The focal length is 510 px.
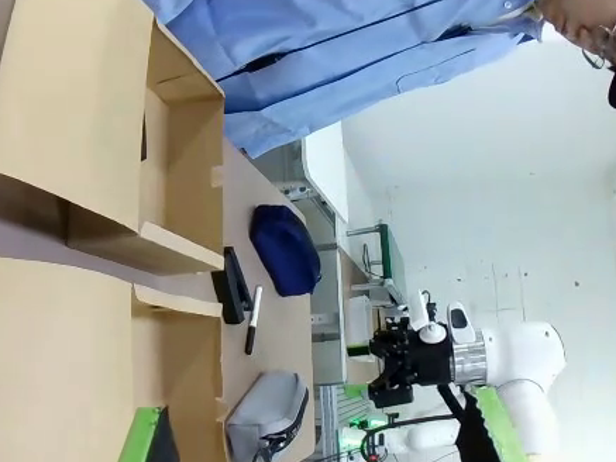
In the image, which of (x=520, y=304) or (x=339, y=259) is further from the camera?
(x=520, y=304)

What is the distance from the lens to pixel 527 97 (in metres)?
3.02

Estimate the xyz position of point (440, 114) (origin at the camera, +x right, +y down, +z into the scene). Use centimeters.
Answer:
(87.2, -77.7, 325.5)

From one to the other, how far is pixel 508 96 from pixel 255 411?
2.90m

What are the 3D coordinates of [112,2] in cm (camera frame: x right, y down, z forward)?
(-17.2, -20.8, 40.4)

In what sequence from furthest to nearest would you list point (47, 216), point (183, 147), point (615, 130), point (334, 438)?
1. point (615, 130)
2. point (334, 438)
3. point (183, 147)
4. point (47, 216)

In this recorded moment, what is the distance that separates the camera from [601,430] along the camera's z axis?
324.3cm

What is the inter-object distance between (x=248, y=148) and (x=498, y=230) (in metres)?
3.32

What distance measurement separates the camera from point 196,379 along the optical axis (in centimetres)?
57.6

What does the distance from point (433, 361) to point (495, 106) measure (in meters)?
2.82

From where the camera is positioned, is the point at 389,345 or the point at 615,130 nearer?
the point at 389,345

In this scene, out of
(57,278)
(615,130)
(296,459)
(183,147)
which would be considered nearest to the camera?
(57,278)

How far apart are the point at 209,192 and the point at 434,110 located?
286.4 centimetres

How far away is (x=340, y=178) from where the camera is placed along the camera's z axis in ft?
6.12

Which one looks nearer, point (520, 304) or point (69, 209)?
point (69, 209)

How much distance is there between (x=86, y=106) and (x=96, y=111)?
14 millimetres

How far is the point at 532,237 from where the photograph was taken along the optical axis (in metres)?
3.79

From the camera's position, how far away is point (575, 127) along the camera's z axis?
323.4 centimetres

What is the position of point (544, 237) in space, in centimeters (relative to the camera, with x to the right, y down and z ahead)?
(187.1, 2.0, 375.6)

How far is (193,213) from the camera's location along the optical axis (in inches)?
24.93

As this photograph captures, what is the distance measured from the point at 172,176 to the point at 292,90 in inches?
11.47

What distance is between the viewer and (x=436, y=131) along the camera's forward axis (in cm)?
342.4

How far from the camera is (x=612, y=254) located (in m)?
3.56
